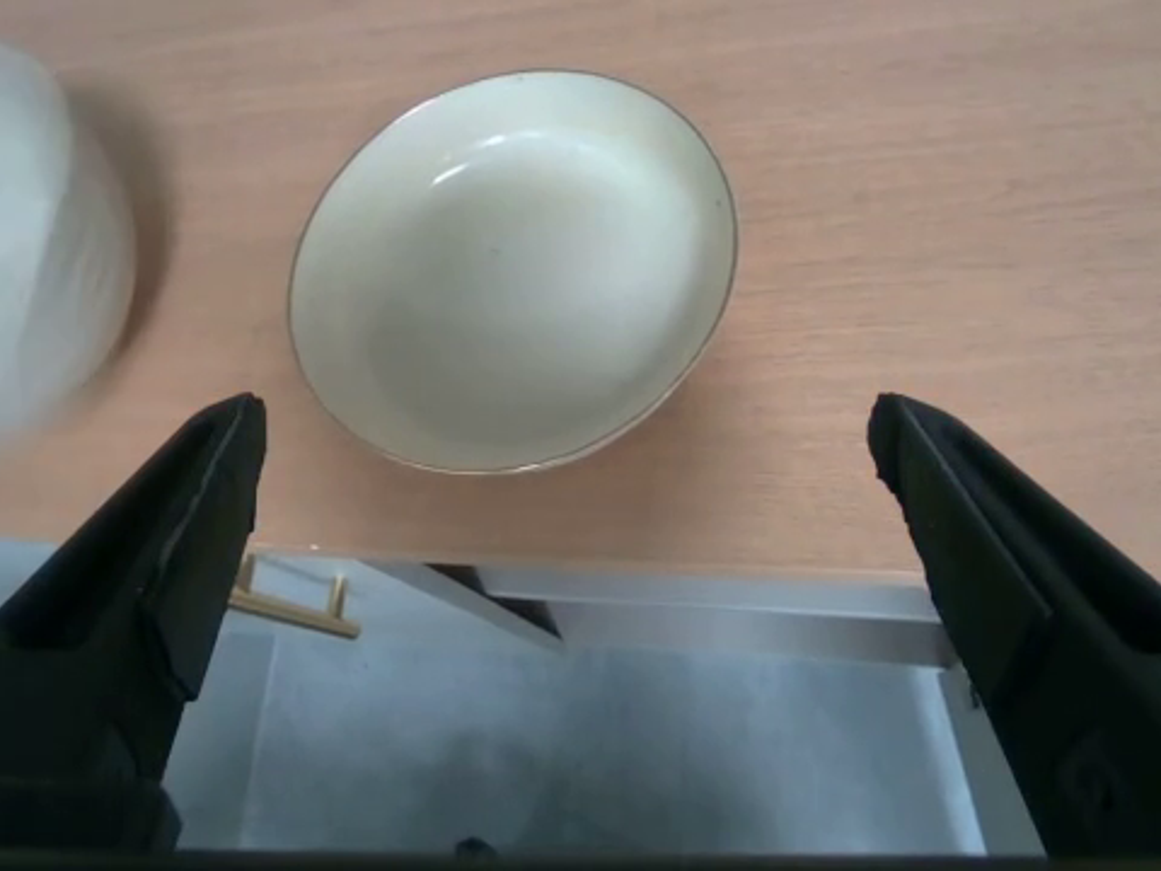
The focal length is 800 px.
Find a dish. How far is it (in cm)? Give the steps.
Location: (516, 267)
Endpoints: (291, 272), (734, 272)
Size in the image = 734 - 291 = 443 px
True size ~ 14.2 cm
Distance from the camera = focal length * true size / size in the image = 800 * 14.2 / 443 = 25.6 cm
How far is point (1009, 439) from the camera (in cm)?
20.9
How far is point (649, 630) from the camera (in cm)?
82.8
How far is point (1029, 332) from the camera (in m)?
0.219
